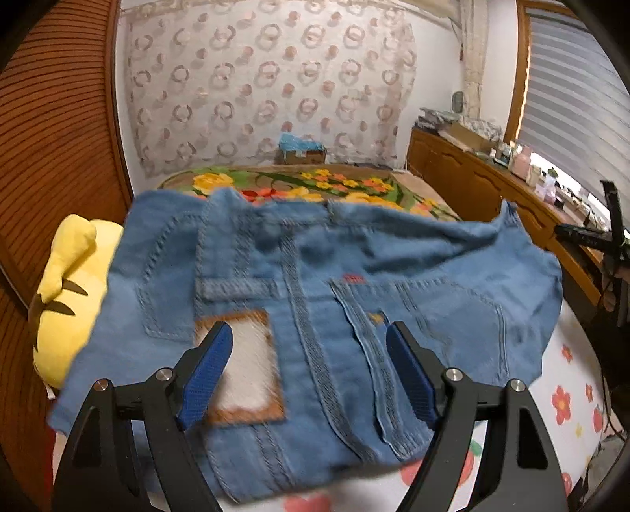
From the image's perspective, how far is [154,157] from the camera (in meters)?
1.448

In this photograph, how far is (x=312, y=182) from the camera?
106.0cm

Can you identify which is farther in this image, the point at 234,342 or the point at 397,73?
the point at 397,73

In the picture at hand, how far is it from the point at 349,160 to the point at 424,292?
1.819 metres

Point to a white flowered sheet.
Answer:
[567,402]

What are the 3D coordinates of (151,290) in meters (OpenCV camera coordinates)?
(-0.129, 0.021, 0.171)

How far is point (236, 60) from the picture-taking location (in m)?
1.151

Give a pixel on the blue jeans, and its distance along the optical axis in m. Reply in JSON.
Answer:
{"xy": [315, 299], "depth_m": 0.173}

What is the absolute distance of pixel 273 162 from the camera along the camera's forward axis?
1.726m

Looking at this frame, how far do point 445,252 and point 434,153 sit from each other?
175.2 cm

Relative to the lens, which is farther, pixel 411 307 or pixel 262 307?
pixel 411 307

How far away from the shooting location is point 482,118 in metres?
1.280

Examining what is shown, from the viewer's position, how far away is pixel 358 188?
1.051m

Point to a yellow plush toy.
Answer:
(75,299)

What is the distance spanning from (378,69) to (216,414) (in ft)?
6.673

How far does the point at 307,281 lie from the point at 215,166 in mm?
1141

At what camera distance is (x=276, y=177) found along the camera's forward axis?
106.6 centimetres

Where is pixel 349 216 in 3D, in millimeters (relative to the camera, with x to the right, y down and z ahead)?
(34, -42, 203)

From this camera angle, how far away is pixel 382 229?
0.221 meters

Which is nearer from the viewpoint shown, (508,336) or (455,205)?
(508,336)
